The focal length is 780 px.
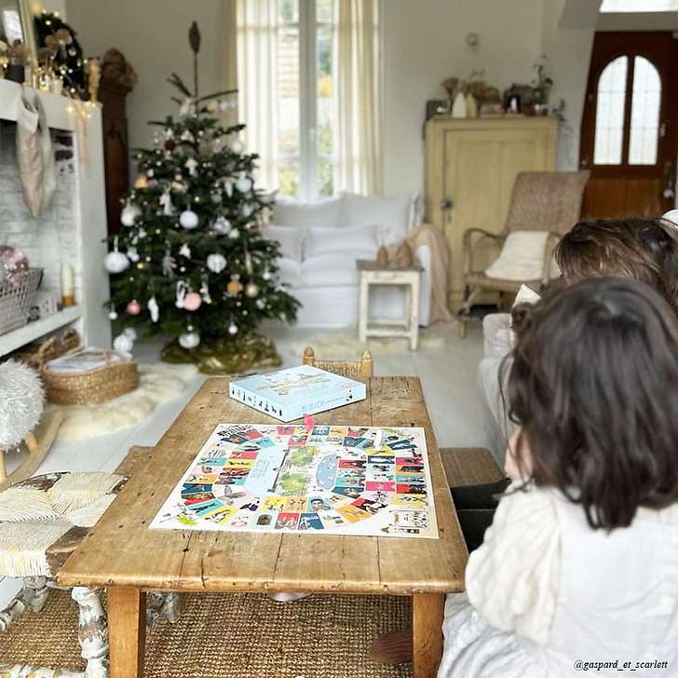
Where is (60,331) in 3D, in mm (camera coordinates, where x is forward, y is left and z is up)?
(4188, 1491, 42)

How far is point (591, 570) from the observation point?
1010 millimetres

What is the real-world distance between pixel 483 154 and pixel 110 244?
2965 mm

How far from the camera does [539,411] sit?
0.96m

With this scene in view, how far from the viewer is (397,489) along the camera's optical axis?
4.79 ft

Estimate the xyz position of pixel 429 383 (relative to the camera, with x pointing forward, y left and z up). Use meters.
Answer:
(4.22, -0.49, -0.24)

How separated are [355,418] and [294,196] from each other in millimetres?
5293

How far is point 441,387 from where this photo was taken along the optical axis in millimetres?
4129

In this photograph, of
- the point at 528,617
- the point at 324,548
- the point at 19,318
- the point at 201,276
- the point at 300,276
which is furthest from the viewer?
the point at 300,276

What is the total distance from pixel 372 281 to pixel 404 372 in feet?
2.75

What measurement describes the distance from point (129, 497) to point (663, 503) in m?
0.94

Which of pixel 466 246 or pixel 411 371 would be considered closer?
pixel 411 371

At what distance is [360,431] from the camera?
5.78 ft

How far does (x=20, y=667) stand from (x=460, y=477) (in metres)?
1.54

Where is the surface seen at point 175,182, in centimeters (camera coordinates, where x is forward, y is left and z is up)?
(421, 88, 84)

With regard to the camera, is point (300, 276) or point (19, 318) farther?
point (300, 276)

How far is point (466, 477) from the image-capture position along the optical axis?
2715mm

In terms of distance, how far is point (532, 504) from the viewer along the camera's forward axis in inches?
39.9

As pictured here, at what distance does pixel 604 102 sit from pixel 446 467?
4.68 m

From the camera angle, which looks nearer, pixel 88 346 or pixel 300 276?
pixel 88 346

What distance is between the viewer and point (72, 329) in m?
4.14

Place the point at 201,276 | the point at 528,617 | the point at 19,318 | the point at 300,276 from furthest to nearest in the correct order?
the point at 300,276, the point at 201,276, the point at 19,318, the point at 528,617

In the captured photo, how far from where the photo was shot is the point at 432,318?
5840 mm
